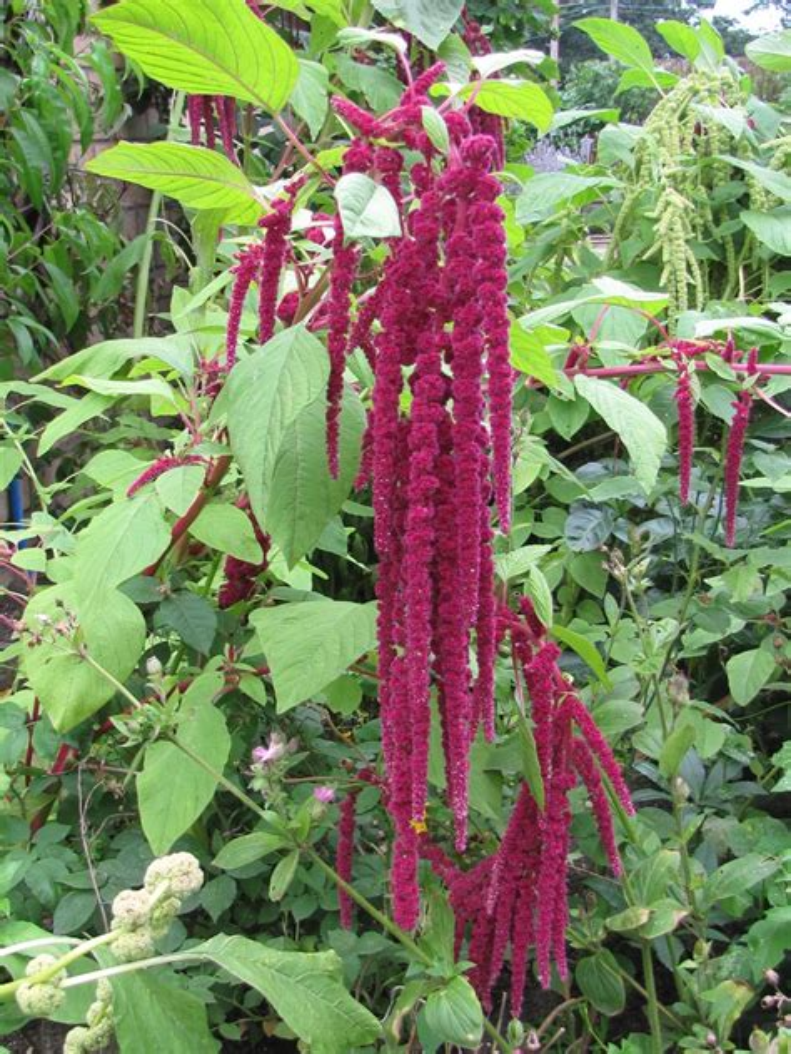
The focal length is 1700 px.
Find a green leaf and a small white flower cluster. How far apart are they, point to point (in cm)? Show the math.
Green leaf: at (271, 403), depth ≈ 99.1 cm
Small white flower cluster: at (152, 904), depth ≈ 88.7 cm
Gap in the image plane ≈ 27.4 cm
Depth gap = 99.1 − 88.7 = 10.4 cm
Distance = √(gap in the image plane² + depth gap²) = √(27.4² + 10.4²) = 29.3 cm
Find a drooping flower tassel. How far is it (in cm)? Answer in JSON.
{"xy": [735, 461], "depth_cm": 126.2}
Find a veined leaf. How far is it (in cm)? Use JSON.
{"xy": [184, 176], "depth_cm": 104.9}
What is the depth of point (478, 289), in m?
0.900
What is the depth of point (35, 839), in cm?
131.0
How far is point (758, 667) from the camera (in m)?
1.432
